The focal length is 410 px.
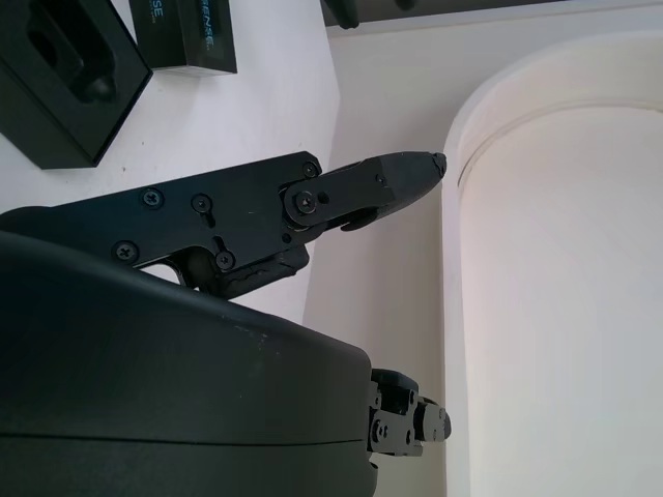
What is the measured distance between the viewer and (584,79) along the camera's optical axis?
1143 millimetres

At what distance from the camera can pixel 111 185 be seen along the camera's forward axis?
0.284m

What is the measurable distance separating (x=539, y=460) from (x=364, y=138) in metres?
0.973

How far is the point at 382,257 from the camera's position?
1.154 m

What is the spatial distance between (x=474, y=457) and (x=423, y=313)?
0.345 metres

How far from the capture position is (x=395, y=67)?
1.423m

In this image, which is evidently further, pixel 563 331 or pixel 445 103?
pixel 445 103

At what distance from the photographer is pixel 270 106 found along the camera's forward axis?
0.582m

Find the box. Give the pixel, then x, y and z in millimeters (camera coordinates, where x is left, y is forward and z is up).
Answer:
[62,88], at (139, 202, 81)

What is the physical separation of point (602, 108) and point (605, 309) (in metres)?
0.634

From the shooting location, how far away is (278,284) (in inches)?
24.80

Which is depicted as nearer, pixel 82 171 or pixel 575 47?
pixel 82 171

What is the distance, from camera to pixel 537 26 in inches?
54.37

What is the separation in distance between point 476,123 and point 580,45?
0.333 m

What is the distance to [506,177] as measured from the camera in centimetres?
116.9

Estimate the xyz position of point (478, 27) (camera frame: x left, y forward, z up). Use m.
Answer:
(-0.494, 1.449, 0.799)

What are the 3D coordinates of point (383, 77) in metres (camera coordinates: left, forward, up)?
(-0.151, 1.410, 0.601)

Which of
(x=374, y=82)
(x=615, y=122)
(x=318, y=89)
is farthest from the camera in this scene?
(x=374, y=82)
